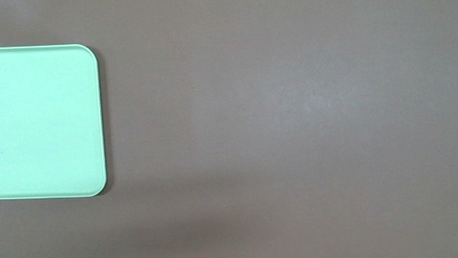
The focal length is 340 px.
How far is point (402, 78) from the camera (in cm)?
57.1
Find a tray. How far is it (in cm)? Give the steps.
Location: (36, 129)
Endpoints: (33, 46), (37, 197)
Size in the image = sqrt((37 - 33)^2 + (197 - 46)^2) = 151 px
Real size ≈ 26.7 cm
Distance from the camera = focal length * real size / size in the image = 340 * 26.7 / 151 = 60.1 cm
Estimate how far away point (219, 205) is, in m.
0.601
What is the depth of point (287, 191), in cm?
59.6
